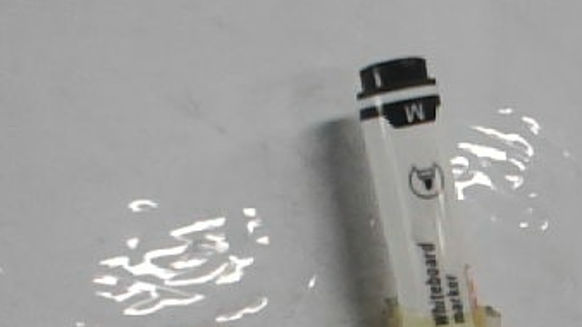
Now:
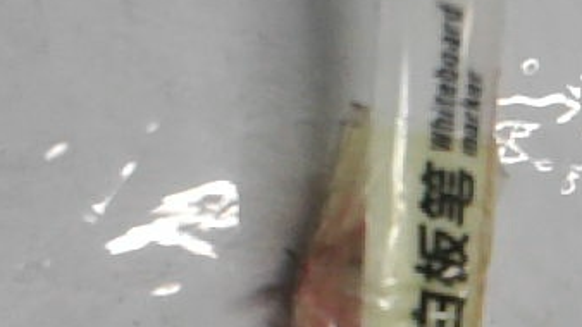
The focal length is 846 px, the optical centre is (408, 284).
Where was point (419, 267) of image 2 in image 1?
out of view
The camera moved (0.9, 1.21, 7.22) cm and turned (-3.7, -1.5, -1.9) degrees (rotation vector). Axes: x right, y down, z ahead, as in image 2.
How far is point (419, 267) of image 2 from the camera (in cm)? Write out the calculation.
In image 1: out of view, so can't triangulate
Estimated depth ≈ 8.8 cm
